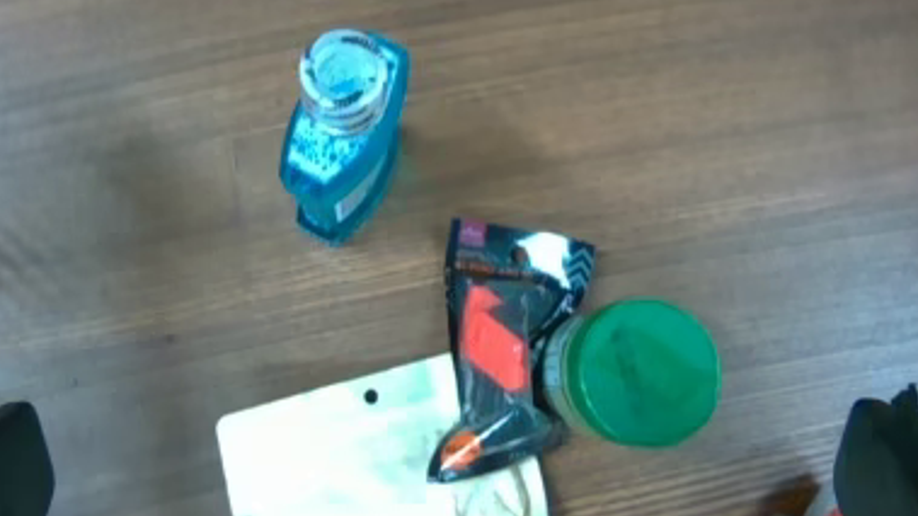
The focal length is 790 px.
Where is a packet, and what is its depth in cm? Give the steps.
Location: (519, 272)
Edge pixels: (485, 472), (524, 230)
Apparent size = sqrt((524 - 485)**2 + (472 - 230)**2) = 245 px
Actual size ~ 12.5 cm
Distance = focal length * actual size / apparent size = 790 * 12.5 / 245 = 40.3 cm
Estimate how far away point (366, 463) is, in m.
0.385
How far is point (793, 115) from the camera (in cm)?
48.3
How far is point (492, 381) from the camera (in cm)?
39.4
